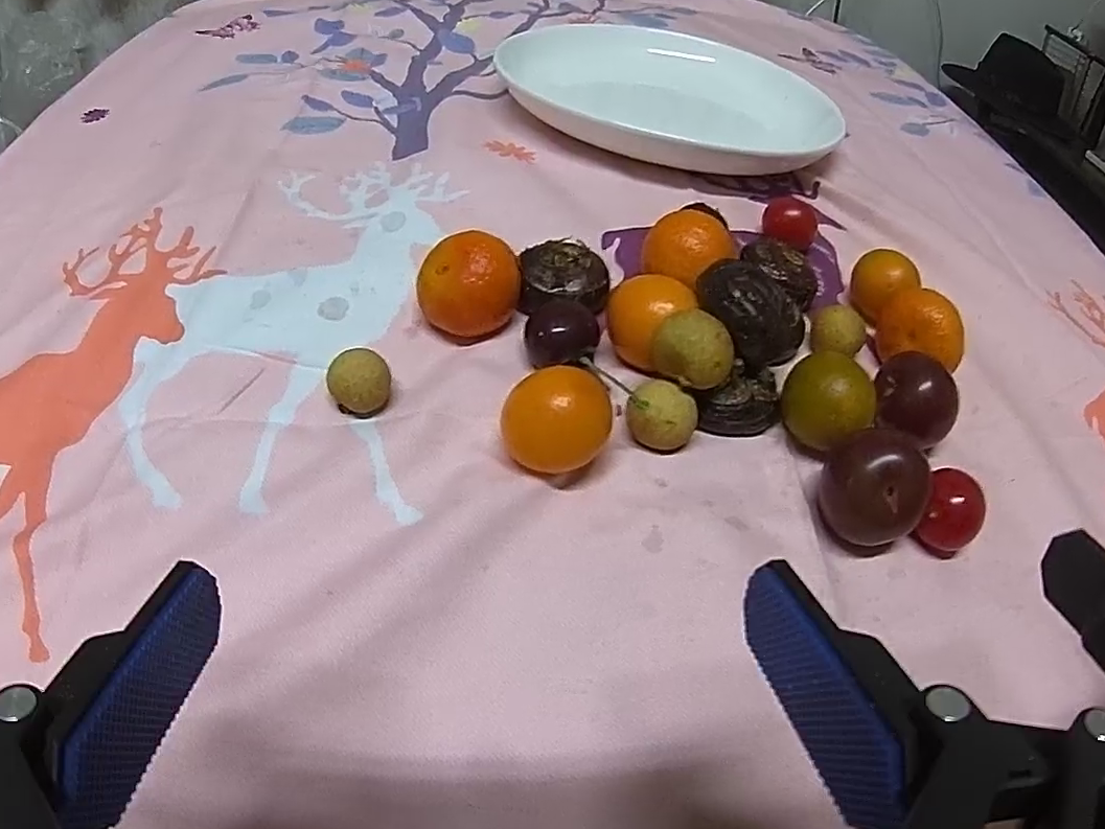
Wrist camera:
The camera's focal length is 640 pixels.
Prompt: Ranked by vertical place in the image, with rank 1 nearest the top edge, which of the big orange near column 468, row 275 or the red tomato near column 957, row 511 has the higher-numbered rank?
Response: The red tomato.

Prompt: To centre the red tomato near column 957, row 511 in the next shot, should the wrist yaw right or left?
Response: Right.

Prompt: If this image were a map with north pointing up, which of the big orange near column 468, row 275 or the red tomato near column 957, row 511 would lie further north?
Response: The big orange.

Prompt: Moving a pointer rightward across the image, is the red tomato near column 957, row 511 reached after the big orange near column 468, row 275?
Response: Yes.

